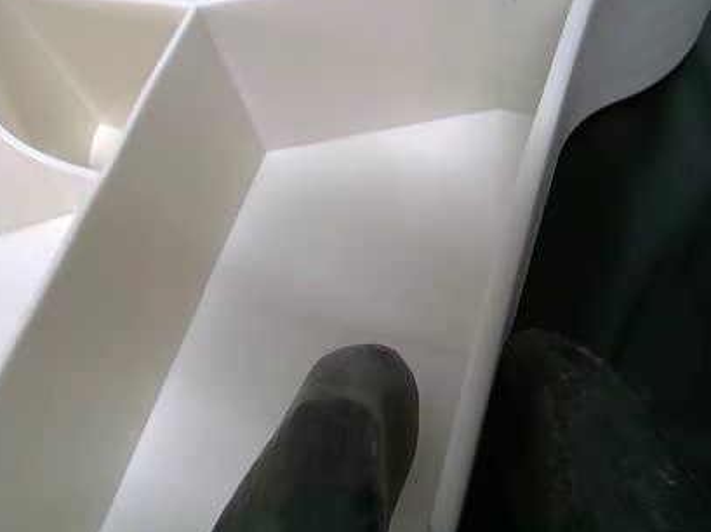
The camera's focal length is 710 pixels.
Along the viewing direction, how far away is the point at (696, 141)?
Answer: roughly 0.121m
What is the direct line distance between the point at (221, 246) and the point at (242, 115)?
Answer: roughly 0.026m
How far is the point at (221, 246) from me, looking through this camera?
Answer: roughly 0.143m
